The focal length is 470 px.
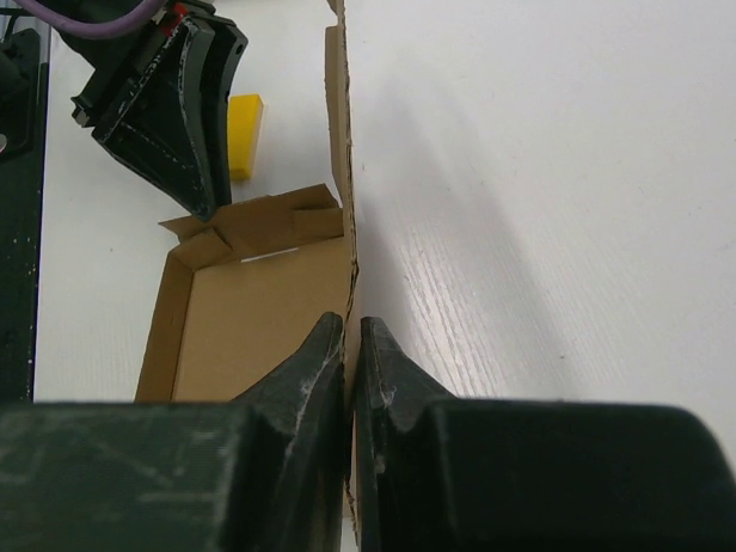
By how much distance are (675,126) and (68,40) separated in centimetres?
42.4

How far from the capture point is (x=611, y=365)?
295 millimetres

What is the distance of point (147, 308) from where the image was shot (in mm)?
371

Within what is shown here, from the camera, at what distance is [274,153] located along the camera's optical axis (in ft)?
1.356

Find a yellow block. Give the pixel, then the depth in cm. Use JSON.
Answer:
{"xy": [244, 135], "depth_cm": 41.3}

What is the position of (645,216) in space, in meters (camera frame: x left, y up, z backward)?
(-0.195, 0.042, -0.330)

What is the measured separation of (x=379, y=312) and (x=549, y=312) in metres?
0.115

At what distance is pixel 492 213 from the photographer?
1.154 feet

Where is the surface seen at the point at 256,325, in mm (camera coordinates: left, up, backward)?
(83, -37, -347)

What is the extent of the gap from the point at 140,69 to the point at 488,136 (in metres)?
0.257

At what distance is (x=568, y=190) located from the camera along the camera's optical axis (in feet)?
1.144

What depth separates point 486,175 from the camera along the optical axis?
1.202ft

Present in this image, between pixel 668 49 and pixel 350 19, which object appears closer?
pixel 668 49

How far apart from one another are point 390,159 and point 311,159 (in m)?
0.069

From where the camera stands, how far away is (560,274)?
1.064 ft

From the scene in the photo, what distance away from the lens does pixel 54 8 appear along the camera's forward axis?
0.266m

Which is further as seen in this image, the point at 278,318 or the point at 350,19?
the point at 350,19

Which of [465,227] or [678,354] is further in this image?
[465,227]
